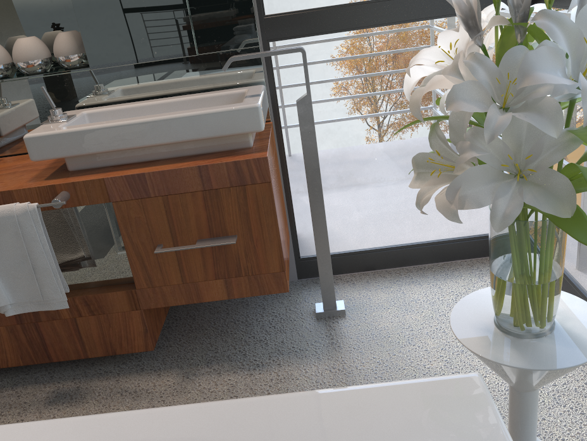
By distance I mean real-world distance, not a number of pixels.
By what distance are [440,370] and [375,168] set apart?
5.98 meters

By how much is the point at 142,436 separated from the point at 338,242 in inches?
227

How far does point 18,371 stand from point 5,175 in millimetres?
731

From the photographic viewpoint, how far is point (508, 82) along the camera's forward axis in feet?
2.93

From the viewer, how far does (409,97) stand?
1.09m

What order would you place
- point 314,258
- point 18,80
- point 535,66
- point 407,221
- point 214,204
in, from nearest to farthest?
point 535,66 < point 214,204 < point 18,80 < point 314,258 < point 407,221

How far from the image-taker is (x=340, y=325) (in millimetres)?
2072

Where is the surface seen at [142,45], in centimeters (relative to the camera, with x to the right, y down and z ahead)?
(-54, -62, 201)

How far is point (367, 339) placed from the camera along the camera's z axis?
6.46 feet

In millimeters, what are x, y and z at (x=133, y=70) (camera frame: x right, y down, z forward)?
(-587, -550, 2061)

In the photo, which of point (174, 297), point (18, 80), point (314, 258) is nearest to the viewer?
point (174, 297)

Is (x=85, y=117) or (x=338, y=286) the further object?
(x=338, y=286)

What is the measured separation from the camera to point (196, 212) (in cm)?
178

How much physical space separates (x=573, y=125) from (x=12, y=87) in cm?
2147

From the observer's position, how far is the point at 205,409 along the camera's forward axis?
3.32 ft

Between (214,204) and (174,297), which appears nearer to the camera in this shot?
(214,204)

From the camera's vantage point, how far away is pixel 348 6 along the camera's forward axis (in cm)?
200

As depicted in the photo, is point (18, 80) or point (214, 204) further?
point (18, 80)

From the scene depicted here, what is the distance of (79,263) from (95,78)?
690 millimetres

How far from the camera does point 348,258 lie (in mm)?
2391

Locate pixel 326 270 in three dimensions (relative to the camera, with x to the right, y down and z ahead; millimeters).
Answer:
(121, 186, 2076)

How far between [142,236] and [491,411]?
124 centimetres

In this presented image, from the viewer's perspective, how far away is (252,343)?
2.04 meters
